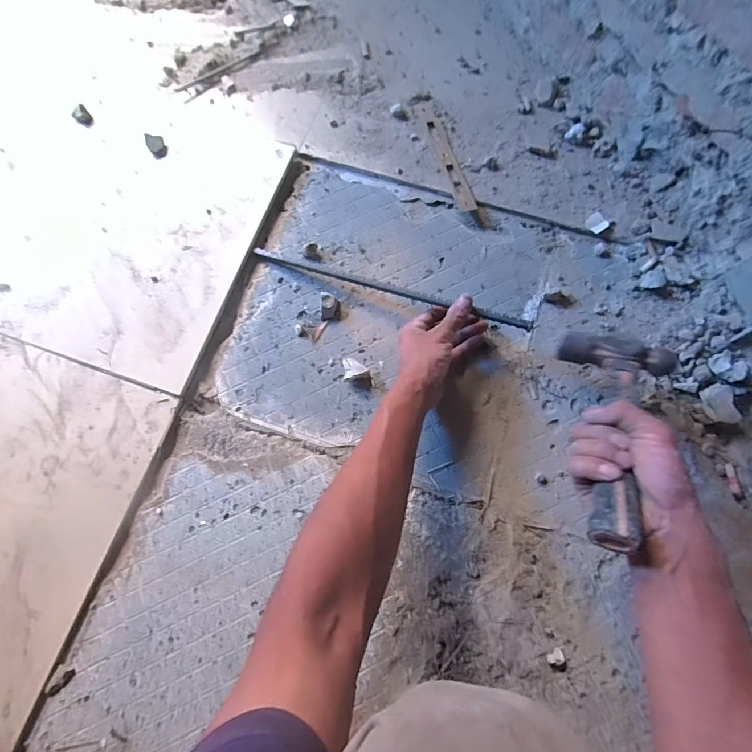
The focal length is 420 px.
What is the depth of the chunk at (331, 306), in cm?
55.4
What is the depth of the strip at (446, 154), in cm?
61.6
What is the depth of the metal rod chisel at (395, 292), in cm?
53.5
